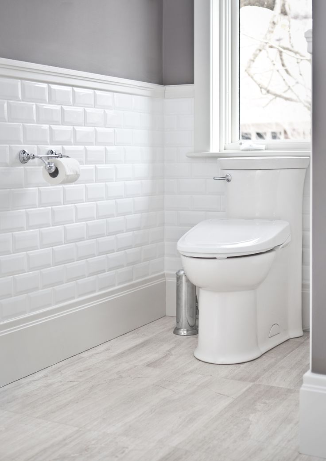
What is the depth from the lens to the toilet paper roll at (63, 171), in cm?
232.6
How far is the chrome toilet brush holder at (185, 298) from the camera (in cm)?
302.3
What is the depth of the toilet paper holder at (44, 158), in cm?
232.2
